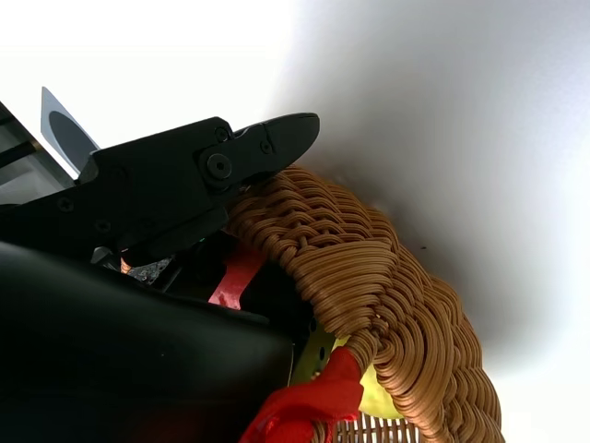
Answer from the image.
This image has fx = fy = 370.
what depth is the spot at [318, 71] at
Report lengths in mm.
About 166 millimetres.
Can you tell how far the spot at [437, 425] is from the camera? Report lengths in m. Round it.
About 0.11 metres.
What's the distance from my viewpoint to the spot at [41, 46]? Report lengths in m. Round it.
About 0.29 metres.
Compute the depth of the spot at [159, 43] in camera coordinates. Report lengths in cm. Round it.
About 21 centimetres.
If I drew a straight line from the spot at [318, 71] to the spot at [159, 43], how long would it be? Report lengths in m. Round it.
About 0.11 metres.
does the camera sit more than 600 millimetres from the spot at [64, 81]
No.
